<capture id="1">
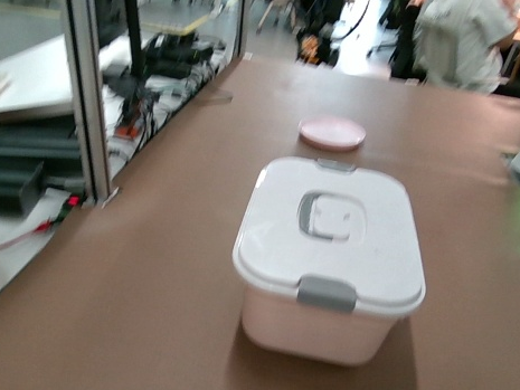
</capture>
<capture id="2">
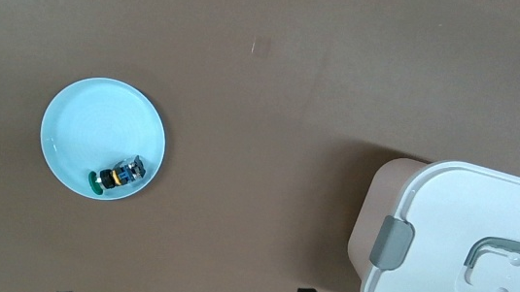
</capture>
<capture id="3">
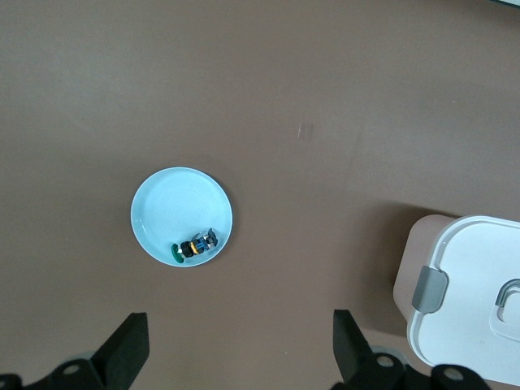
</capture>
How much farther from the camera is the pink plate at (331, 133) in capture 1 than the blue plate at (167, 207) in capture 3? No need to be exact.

610 mm.

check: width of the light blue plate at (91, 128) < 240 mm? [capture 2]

Yes.

